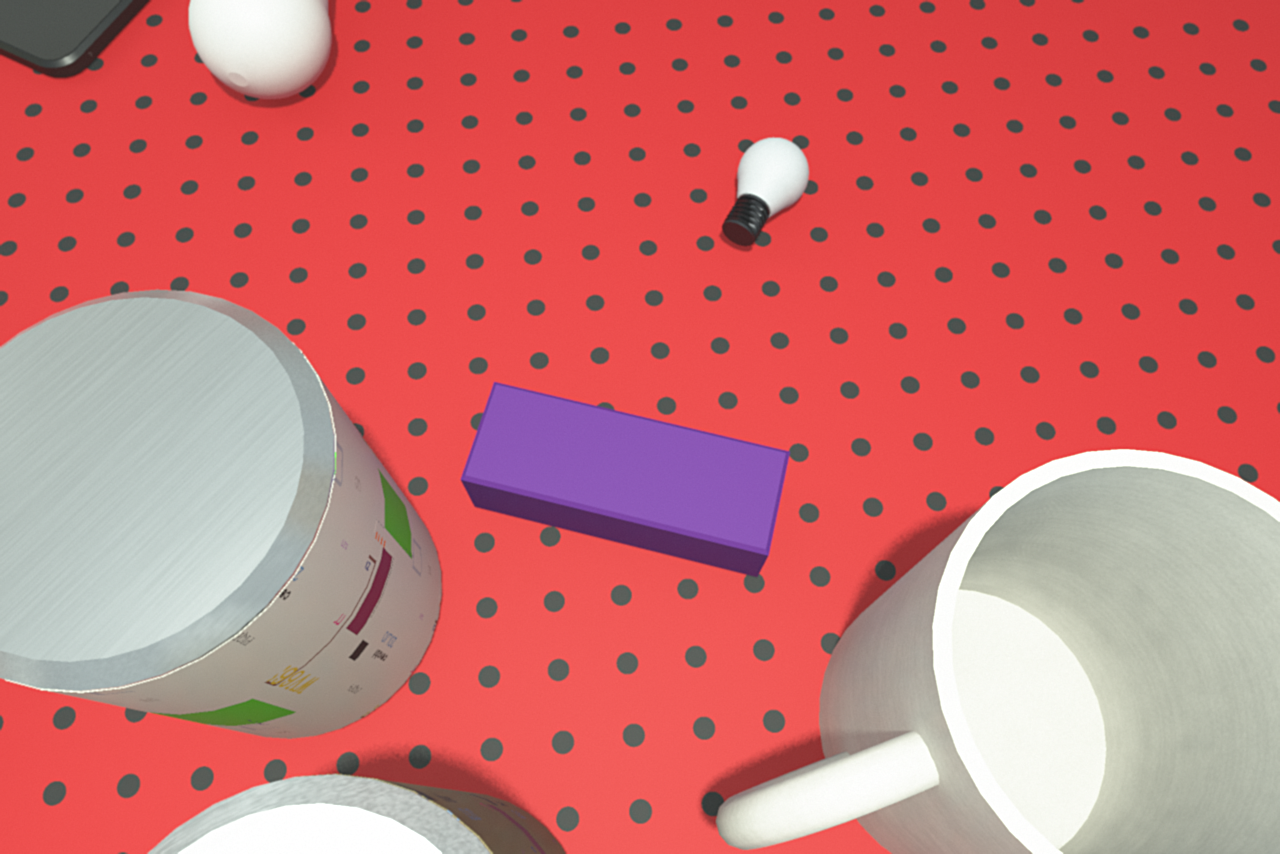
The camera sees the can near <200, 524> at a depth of 6.2 inches.
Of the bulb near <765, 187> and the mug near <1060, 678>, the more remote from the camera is the bulb.
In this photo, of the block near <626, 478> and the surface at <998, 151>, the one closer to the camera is the block near <626, 478>.
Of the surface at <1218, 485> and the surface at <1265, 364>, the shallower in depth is the surface at <1218, 485>.
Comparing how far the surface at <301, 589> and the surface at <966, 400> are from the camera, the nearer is the surface at <301, 589>.
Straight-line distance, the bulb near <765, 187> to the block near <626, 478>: 4.3 inches.
